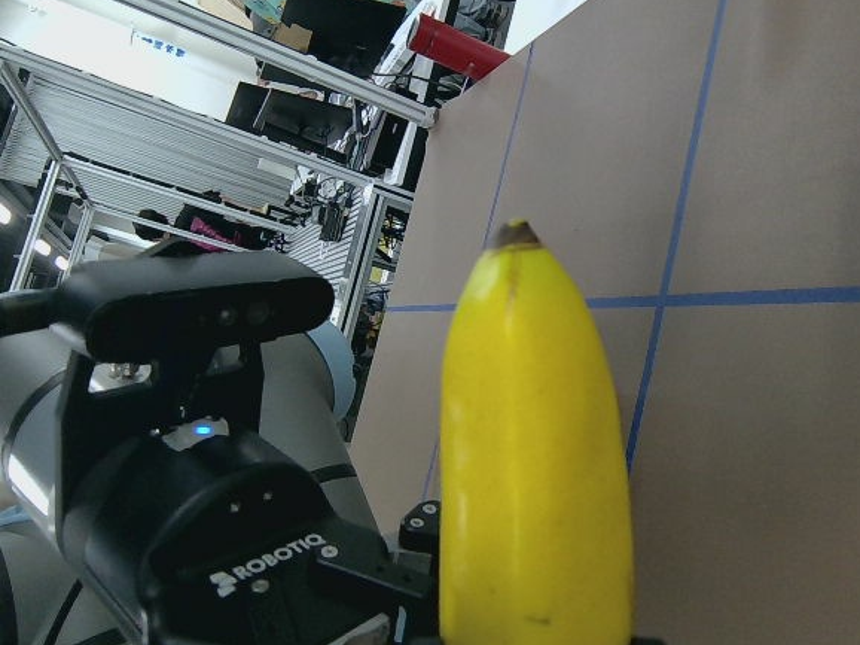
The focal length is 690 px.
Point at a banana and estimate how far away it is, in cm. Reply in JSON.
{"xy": [537, 569], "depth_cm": 13.3}
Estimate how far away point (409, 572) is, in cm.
22.3
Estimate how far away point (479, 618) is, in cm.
13.7
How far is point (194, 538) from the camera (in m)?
0.212
